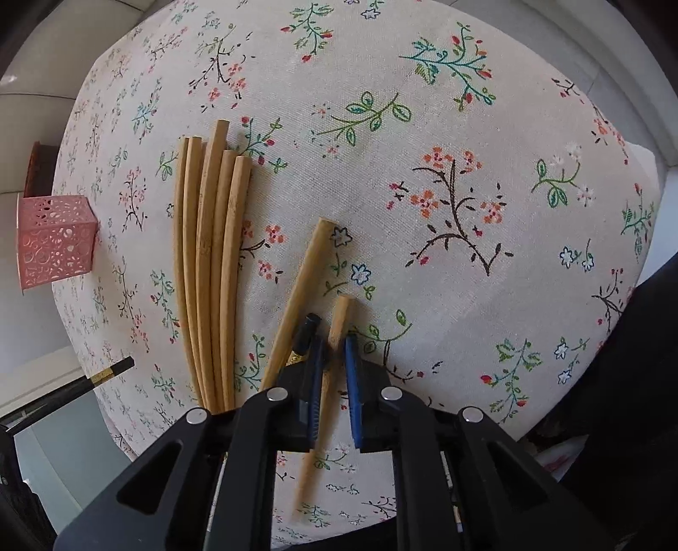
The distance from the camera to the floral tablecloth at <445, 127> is 9.0 cm.
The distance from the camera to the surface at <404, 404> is 7.4 cm.
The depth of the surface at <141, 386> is 19.8 cm.
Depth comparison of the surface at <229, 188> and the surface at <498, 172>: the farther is the surface at <229, 188>.
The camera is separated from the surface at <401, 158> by 9.8 cm.
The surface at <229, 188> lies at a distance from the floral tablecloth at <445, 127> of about 10.6 cm.
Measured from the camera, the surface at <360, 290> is 11.4 cm away.
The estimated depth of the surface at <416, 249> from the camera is 10.4 cm.
